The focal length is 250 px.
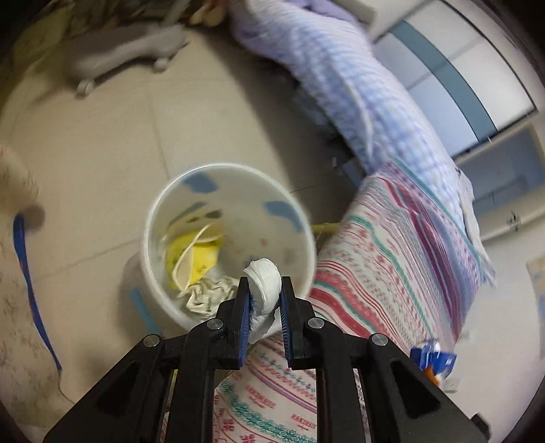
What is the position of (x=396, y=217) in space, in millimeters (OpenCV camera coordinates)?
(265, -28, 373)

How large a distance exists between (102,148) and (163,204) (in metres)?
0.482

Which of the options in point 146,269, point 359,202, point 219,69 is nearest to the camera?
point 146,269

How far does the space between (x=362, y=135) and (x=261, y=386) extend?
0.595m

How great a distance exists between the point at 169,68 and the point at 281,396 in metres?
1.033

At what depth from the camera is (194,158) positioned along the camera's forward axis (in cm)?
56.2

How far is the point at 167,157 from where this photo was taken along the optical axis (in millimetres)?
519

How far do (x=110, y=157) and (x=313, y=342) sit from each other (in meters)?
0.624

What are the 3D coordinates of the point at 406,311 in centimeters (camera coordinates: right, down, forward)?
(25.9, 14.8, 30.8)

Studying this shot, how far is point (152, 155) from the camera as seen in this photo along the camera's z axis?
499mm

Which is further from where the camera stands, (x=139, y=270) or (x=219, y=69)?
(x=219, y=69)

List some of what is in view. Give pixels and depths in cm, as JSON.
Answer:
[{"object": "crumpled white tissue", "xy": [264, 279], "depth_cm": 10.3}, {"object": "white waste bin", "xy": [170, 198], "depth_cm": 19.6}]

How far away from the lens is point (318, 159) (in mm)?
830

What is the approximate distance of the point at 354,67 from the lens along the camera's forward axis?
0.454 meters

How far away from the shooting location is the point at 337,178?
85.4 centimetres

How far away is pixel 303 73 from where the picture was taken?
0.559m

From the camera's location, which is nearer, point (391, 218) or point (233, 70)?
point (391, 218)

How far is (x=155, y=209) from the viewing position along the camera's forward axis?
0.573 ft
